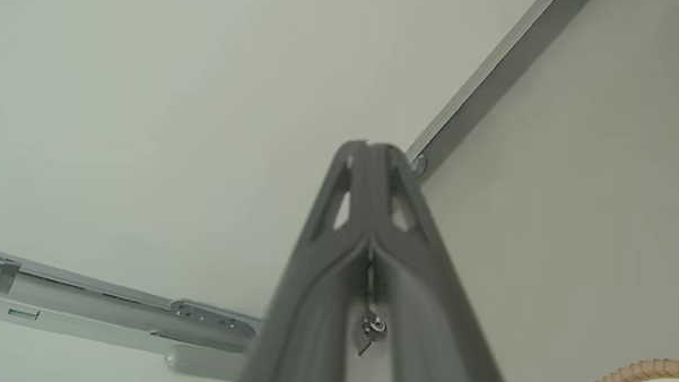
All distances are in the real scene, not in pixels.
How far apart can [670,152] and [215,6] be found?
0.51 metres

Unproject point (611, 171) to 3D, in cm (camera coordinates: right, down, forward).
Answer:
(29.4, -2.1, 59.3)

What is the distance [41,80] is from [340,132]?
1.240 feet

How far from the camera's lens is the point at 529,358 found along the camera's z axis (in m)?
0.61

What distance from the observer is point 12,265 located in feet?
2.65

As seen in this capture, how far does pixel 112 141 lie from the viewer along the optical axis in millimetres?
724

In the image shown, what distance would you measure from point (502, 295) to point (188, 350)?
0.45 m

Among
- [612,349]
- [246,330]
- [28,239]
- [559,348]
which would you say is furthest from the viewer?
[246,330]

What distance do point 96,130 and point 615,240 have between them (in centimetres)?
61.9

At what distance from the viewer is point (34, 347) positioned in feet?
2.38

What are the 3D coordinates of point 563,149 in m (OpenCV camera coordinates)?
(0.270, -0.049, 0.660)

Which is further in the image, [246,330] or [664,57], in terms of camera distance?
[246,330]

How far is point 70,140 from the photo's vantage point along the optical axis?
0.71 meters

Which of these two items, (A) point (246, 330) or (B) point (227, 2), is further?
(A) point (246, 330)

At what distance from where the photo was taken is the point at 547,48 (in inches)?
28.96

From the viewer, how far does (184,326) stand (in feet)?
3.01

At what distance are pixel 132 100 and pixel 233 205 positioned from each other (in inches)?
8.62

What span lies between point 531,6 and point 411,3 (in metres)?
0.16

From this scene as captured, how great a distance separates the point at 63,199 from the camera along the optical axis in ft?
2.55

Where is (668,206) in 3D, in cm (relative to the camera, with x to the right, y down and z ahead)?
(31.5, 1.5, 52.7)

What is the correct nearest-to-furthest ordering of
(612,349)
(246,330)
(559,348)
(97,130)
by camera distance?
(612,349) → (559,348) → (97,130) → (246,330)

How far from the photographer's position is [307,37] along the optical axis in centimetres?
66.1

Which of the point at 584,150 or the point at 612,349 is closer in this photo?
the point at 612,349
